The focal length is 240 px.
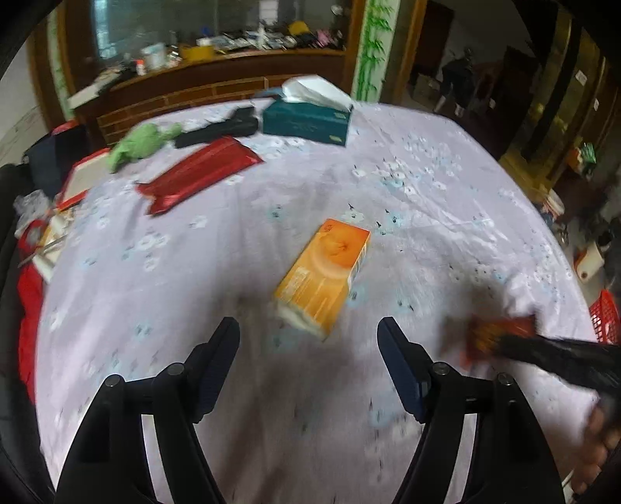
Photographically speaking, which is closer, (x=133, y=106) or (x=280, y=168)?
(x=280, y=168)

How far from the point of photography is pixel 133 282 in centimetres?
20.3

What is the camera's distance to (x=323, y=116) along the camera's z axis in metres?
0.326

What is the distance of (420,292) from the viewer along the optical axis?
22.4cm

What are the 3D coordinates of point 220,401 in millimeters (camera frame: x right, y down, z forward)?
(-71, 114, 156)

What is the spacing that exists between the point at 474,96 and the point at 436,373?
142.12 inches

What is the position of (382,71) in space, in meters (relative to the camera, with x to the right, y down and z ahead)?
(0.352, -0.892, 0.844)

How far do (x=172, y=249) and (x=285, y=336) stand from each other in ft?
0.504

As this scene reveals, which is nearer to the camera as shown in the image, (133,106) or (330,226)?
(330,226)

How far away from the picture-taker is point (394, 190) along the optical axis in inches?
12.20

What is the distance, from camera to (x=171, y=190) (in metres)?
0.260

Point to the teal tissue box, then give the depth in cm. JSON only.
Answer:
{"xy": [306, 123], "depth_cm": 34.0}

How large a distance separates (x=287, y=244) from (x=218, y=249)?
72mm

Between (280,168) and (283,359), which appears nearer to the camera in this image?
(283,359)

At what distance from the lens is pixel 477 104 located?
2.130m

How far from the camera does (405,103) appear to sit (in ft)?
8.737

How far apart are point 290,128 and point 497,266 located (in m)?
0.377

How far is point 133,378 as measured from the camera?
0.498 feet
